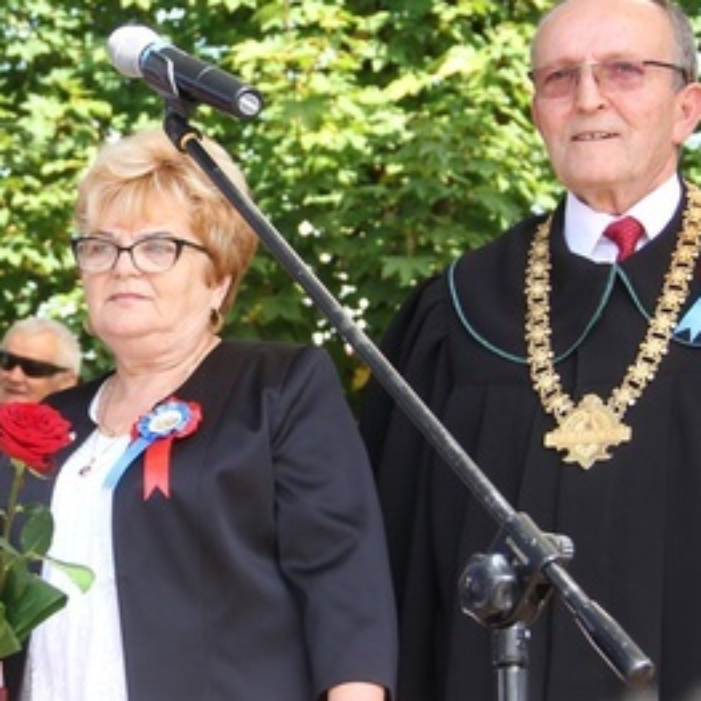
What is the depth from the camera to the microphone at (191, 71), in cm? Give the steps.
Opposite edges: (108, 38), (260, 114)
Real size across the line of sight ≈ 26.3 cm
Size in the image = √((260 - 108)² + (114 - 38)²) = 170 px
Focal length ≈ 2390 px
Depth = focal length × real size / size in the image = 2390 × 26.3 / 170 = 369.7 cm
